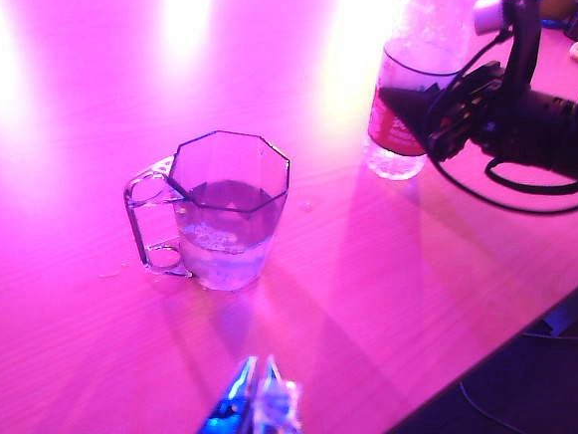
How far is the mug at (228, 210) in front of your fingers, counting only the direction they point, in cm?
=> 17.4cm along the approach axis.
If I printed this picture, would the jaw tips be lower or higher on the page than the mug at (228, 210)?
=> In the picture, the jaw tips appear lower than the mug at (228, 210).
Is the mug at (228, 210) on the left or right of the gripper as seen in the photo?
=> That's left.
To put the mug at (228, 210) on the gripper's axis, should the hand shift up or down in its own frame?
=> You'd move down.
